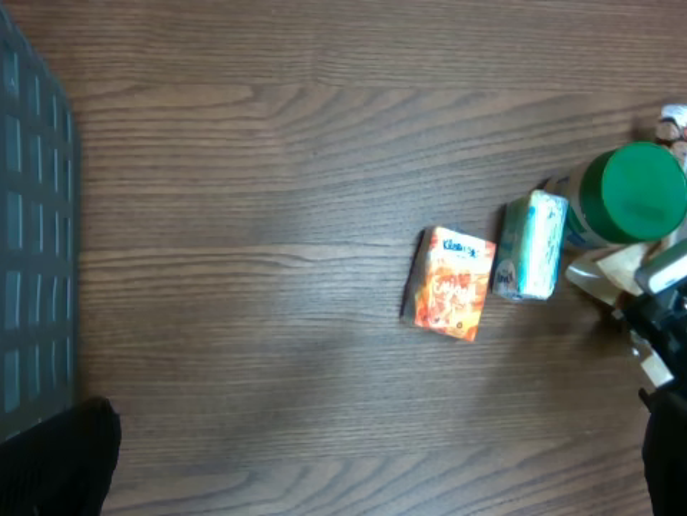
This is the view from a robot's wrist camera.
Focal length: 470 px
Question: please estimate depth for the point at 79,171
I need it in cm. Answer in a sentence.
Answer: The point at 79,171 lies at roughly 33.6 cm from the camera.

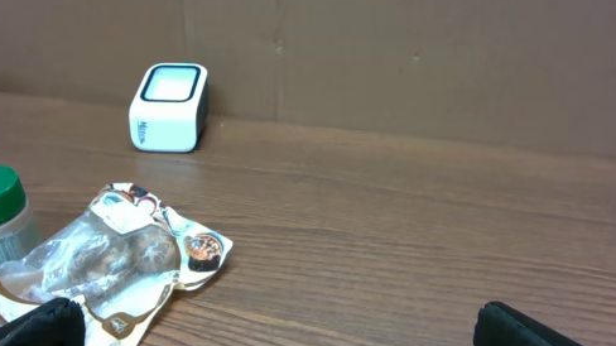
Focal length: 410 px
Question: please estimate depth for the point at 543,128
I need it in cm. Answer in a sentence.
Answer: The point at 543,128 lies at roughly 56.7 cm from the camera.

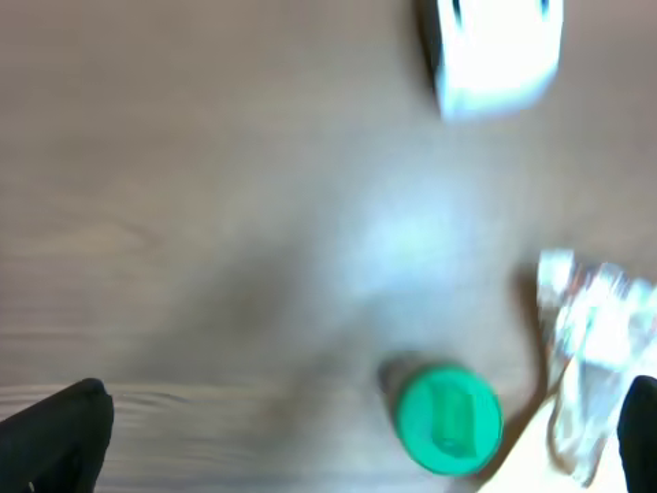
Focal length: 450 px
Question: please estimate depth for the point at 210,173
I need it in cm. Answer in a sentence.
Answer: The point at 210,173 lies at roughly 38.7 cm from the camera.

